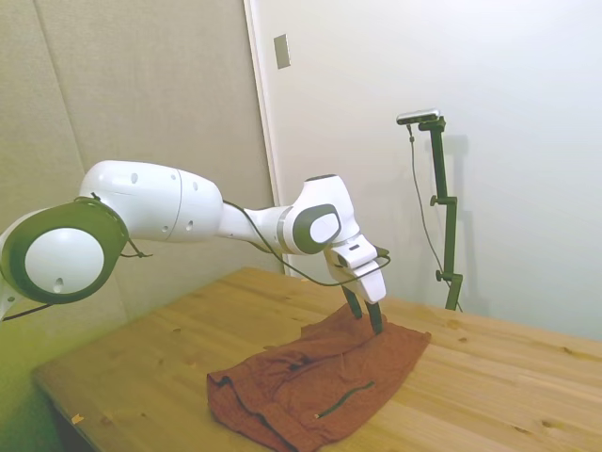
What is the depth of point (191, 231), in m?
0.52
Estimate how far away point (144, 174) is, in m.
0.48
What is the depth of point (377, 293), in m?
0.70
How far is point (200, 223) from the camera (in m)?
0.52
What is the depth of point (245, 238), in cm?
71.6
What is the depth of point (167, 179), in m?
0.49
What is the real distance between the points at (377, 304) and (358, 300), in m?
0.10
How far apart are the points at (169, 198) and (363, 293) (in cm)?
41.5
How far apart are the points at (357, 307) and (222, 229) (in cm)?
38.1
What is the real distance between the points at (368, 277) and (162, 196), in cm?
39.7
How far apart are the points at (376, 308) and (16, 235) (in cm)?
60.6
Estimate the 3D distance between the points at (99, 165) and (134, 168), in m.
0.04
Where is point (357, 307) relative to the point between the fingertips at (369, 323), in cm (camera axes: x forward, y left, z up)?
3.1, 2.0, 2.9
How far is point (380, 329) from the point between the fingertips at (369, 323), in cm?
4.9
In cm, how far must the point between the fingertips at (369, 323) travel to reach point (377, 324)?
5.6
